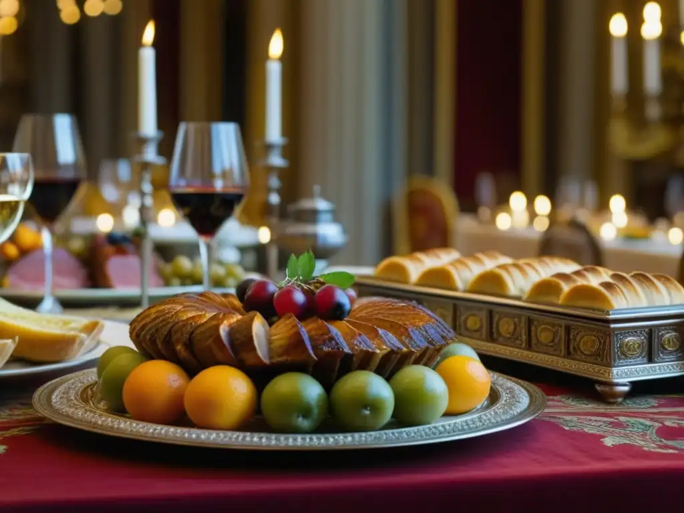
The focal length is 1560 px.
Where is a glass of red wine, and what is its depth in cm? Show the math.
Position in the image: (52, 179)
Endpoints: (51, 312), (52, 115)
Apparent span = sqrt((52 - 51)^2 + (312 - 115)^2) = 197 px
Physical span: about 22.1 cm
Distance = focal length * physical span / apparent span = 1560 * 22.1 / 197 = 175.0 cm
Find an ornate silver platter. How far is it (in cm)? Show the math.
Position in the image: (459, 427)
Endpoints: (37, 410), (542, 410)
Apparent span = 542 - 37 = 505 px
Physical span: about 38.9 cm
Distance = focal length * physical span / apparent span = 1560 * 38.9 / 505 = 120.2 cm
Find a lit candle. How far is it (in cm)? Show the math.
Position in the image: (147, 83)
Endpoints: (145, 135), (151, 20)
Apparent span = sqrt((151 - 145)^2 + (135 - 20)^2) = 115 px
Physical span: about 13.5 cm
Distance = focal length * physical span / apparent span = 1560 * 13.5 / 115 = 183.1 cm
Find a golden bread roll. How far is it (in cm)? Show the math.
Position in the image: (518, 276)
Endpoints: (467, 289), (574, 262)
Apparent span = sqrt((574 - 467)^2 + (289 - 262)^2) = 110 px
Physical span: about 10.8 cm
Distance = focal length * physical span / apparent span = 1560 * 10.8 / 110 = 153.2 cm
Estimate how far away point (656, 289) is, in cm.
143.1
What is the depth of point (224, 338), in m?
1.215
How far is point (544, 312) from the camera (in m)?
1.434
